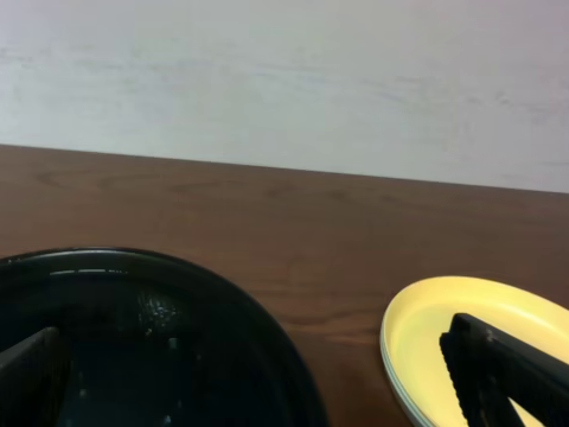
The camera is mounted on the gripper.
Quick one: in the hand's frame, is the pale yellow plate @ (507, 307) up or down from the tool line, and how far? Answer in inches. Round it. It's 6 inches down.
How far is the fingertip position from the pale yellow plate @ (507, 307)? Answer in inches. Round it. About 14 inches straight-line.
